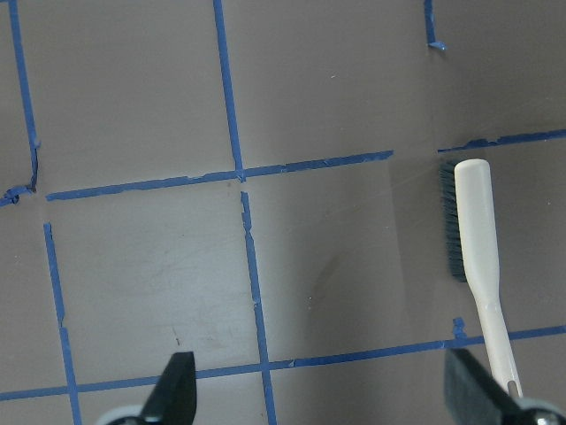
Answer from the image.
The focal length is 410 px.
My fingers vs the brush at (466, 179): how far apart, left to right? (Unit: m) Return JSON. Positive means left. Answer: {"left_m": -0.179}
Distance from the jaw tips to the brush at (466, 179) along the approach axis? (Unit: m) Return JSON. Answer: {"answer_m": 0.289}
